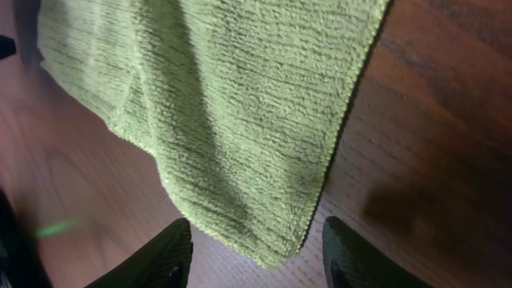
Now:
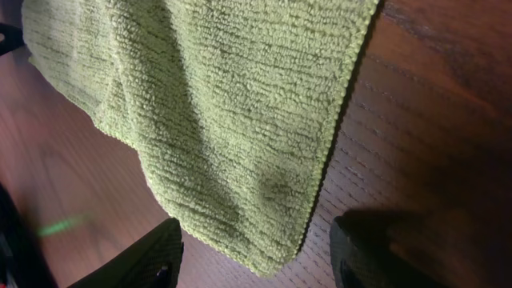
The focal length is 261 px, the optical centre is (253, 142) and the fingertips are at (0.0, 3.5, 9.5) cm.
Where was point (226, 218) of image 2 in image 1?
[236, 216]
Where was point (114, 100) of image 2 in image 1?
[130, 106]
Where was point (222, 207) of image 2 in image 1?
[232, 206]
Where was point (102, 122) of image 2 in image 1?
[116, 125]
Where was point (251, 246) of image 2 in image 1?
[258, 242]
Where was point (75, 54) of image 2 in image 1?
[91, 61]
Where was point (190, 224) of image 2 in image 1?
[203, 221]
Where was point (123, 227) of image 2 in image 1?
[129, 227]
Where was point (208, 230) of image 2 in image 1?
[219, 227]
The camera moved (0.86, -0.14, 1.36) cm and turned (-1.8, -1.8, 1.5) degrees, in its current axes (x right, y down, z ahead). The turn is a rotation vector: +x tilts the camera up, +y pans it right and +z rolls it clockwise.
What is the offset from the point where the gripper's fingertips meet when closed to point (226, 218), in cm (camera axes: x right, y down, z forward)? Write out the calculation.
In image 1: (236, 216)
Lens distortion: small
With the camera's turn undone = (236, 216) rotated by (1.8, 1.8, -1.5) degrees = (246, 207)
Parallax in x = 246 - 226 = 20 px
Pixels from centre = 246 - 253 = -7 px
Depth = (focal length × move right - pixels from centre × move ahead) / parallax = (261 × 0.86 - (-7) × 1.36) / 20 = (224.46 - (-9.52)) / 20 = 233.98 / 20 = 11.7 cm
Right of the camera = (x - centre x) × depth / focal length = (226 - 253) × 11.7 / 261 = -1.2 cm
Down from the camera = (y - centre y) × depth / focal length = (218 - 142) × 11.7 / 261 = 3.4 cm
From the fingertips = (right, down, depth) - fingertips = (-1.2, 3.4, 11.7) - (0.0, 3.5, 9.5) = (-1.2, -0.1, 2.2) cm
If I closed now, would that point be between the fingertips? no
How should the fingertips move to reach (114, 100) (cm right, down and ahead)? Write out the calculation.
In image 1: (130, 106)
Lens distortion: small
With the camera's turn undone = (130, 106) rotated by (1.8, 1.8, -1.5) degrees = (138, 101)
Parallax in x = 138 - 114 = 24 px
Pixels from centre = 138 - 253 = -115 px
Depth = (focal length × move right - pixels from centre × move ahead) / parallax = (261 × 0.86 - (-115) × 1.36) / 24 = (224.46 - (-156.4)) / 24 = 380.86 / 24 = 15.9 cm
Right of the camera = (x - centre x) × depth / focal length = (114 - 253) × 15.9 / 261 = -8.5 cm
Down from the camera = (y - centre y) × depth / focal length = (100 - 142) × 15.9 / 261 = -2.6 cm
From the fingertips = (right, down, depth) - fingertips = (-8.5, -2.6, 15.9) - (0.0, 3.5, 9.5) = (-8.5, -6.1, 6.4) cm
If I closed now, would that point be between the fingertips? no
